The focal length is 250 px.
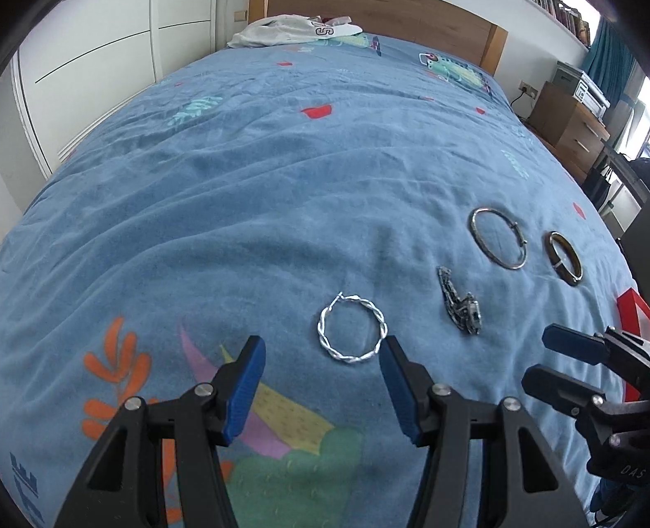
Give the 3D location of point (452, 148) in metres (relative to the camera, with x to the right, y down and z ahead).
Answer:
(0.167, -0.153, 0.277)

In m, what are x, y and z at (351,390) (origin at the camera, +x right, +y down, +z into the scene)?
(0.014, 0.065, 0.119)

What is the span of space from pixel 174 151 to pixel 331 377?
256mm

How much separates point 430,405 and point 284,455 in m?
0.077

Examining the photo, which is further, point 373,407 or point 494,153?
point 494,153

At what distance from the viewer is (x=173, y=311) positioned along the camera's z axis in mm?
126

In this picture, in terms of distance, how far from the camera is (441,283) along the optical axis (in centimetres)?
15.9

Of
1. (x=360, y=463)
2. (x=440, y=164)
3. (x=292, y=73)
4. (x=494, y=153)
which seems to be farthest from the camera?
(x=292, y=73)

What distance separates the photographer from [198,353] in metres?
0.118

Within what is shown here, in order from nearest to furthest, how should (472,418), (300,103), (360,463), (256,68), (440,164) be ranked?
(472,418)
(360,463)
(440,164)
(300,103)
(256,68)

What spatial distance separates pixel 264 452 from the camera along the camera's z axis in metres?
0.097

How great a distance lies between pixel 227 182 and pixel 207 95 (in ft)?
0.931

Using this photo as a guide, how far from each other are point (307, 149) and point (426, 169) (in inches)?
4.73

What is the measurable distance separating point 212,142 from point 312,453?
0.889 feet

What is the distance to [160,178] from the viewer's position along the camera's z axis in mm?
183

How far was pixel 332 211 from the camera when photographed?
0.583ft

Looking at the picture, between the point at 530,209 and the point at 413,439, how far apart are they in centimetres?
31.6

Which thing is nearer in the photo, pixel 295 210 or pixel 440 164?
pixel 295 210

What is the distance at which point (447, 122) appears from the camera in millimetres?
350

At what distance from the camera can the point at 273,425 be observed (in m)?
0.105

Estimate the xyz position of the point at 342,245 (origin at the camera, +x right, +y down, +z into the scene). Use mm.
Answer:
(11, -12, 162)

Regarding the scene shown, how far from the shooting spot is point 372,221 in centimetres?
17.8
